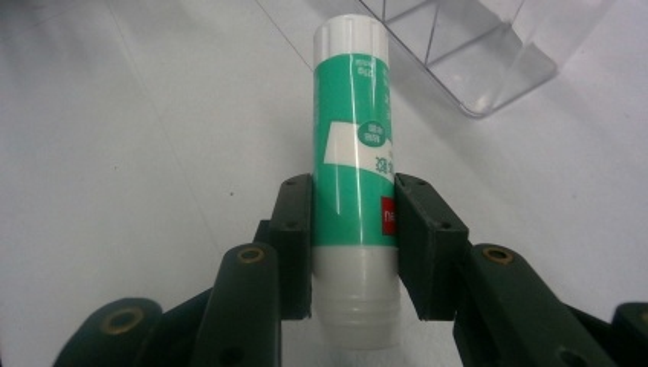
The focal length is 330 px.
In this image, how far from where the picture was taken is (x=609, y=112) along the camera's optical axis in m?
0.163

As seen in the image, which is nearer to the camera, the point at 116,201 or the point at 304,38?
the point at 116,201

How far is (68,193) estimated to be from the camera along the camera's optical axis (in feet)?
0.596

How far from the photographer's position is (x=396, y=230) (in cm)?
8.8

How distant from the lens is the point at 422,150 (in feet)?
0.546

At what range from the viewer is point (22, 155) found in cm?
19.6

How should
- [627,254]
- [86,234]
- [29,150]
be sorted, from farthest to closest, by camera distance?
[29,150] → [86,234] → [627,254]

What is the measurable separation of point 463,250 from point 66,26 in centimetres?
29.9

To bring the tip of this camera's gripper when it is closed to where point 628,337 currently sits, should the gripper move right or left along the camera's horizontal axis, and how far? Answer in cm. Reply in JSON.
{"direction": "right", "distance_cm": 4.1}

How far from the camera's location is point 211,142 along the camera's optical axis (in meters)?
0.184

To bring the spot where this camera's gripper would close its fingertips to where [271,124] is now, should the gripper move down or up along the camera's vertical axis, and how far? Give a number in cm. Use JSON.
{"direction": "up", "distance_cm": 3.9}

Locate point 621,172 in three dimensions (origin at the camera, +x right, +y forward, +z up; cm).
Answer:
(13.6, 15.1, 0.5)

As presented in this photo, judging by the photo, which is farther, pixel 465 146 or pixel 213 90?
pixel 213 90

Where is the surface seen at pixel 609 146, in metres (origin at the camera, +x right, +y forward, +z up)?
(0.135, 0.156, 0.018)

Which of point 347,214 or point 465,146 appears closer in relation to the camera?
point 347,214

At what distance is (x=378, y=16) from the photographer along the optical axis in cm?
20.6

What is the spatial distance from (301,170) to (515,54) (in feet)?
0.442

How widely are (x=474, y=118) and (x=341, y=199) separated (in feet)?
0.387

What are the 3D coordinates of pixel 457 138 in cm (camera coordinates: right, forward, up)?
(6.8, 16.7, 2.3)

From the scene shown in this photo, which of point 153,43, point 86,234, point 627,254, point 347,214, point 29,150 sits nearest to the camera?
point 347,214

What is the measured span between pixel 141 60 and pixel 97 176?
8.3 cm

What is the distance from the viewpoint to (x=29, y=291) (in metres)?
0.162

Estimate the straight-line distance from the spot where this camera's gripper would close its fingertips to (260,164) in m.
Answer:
0.077

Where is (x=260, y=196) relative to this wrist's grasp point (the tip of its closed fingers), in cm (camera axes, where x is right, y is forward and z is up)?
(-4.0, 5.5, 0.0)

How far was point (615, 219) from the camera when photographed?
14.3 cm

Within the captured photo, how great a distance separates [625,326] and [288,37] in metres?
0.206

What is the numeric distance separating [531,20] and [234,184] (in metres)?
0.192
